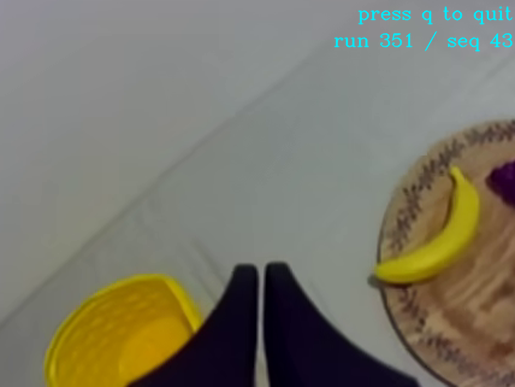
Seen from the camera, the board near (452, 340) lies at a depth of 0.435 m.
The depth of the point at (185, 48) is 0.540 m.
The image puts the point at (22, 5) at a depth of 0.395 m.
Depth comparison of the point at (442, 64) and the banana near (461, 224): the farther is the point at (442, 64).
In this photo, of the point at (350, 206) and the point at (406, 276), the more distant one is the point at (350, 206).
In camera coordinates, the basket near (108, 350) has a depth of 0.517 m.
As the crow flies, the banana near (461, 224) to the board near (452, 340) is 0.121 m.
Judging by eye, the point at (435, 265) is 0.447 m from the camera.
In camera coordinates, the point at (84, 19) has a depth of 0.445 m.
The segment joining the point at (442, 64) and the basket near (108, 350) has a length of 0.570 m.
